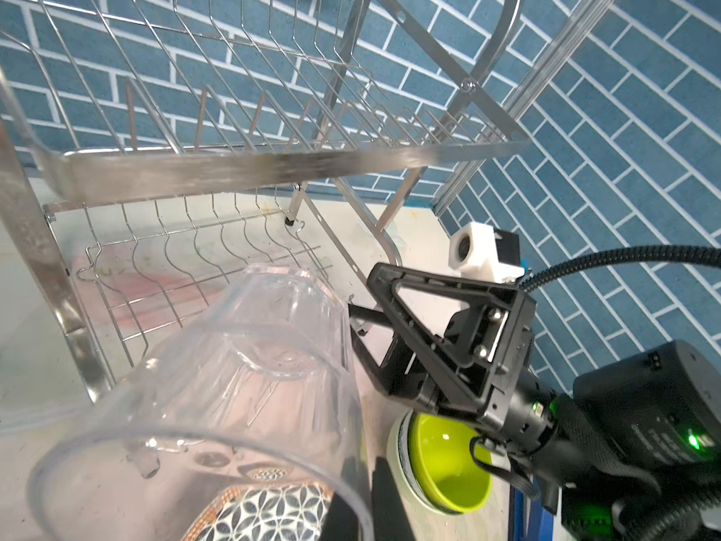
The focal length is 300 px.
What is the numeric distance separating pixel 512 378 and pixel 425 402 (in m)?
0.050

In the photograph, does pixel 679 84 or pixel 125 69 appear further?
pixel 679 84

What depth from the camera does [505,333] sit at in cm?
14.0

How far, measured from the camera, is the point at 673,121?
0.501 metres

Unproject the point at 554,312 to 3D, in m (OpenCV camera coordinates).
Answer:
(0.418, 0.086, 0.643)

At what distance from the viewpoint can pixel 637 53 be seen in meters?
0.536

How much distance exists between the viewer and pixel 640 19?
533mm

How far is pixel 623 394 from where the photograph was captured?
14.6 centimetres

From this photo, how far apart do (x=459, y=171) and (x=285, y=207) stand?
45.6 centimetres

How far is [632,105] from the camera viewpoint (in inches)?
21.31

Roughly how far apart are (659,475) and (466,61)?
62.1 cm

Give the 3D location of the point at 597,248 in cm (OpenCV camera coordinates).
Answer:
(45.5, -3.7, 58.2)

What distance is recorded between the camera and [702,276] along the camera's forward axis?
1.549 ft

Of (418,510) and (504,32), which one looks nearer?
(504,32)

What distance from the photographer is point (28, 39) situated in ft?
1.109

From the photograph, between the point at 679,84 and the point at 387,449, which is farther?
the point at 679,84

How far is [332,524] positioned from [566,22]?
0.813 meters

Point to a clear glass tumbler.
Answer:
[246,374]
